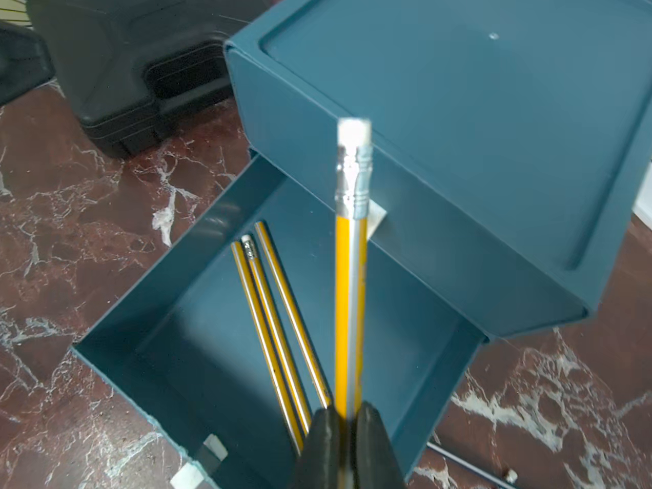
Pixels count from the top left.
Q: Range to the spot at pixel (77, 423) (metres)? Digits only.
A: 0.302
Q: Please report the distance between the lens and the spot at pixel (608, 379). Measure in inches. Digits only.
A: 13.2
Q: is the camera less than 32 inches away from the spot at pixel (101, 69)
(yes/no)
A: Yes.
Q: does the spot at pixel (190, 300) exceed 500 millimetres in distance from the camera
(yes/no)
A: No.
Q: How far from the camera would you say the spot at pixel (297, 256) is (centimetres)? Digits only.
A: 27.6
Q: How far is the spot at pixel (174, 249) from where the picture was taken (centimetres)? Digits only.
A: 22.1
